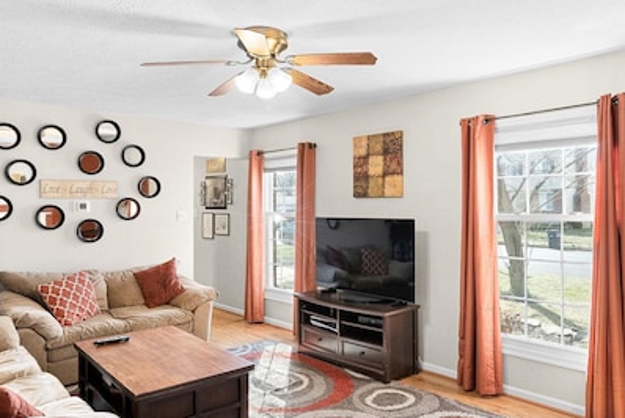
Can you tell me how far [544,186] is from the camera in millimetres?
3590

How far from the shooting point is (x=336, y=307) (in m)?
4.23

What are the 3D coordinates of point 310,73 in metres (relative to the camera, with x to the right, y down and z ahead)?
(-0.01, -1.00, 3.62)

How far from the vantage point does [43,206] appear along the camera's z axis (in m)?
4.79

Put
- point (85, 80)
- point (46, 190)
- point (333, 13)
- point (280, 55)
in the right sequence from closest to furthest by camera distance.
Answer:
1. point (333, 13)
2. point (280, 55)
3. point (85, 80)
4. point (46, 190)

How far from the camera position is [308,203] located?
17.5 feet

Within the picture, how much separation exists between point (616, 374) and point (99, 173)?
486 centimetres

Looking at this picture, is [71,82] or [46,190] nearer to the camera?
[71,82]

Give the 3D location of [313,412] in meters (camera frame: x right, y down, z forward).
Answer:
(0.01, 1.40, 3.29)

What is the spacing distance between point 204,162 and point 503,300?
15.5ft

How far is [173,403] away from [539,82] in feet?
10.5

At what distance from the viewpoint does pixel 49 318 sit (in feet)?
12.7

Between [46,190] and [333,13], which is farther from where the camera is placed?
[46,190]

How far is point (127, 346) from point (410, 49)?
2.68m

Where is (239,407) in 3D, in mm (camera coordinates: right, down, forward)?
(-427, 1168, 2831)

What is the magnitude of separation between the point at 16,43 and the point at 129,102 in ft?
5.48

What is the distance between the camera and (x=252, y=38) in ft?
8.66

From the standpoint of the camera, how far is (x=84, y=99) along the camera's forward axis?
4.55 m

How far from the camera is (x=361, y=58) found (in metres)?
2.43

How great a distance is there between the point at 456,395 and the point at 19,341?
3251mm

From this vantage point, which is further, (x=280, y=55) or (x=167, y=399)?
(x=280, y=55)

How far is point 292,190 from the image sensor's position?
19.3ft

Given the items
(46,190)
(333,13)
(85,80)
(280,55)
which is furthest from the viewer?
(46,190)
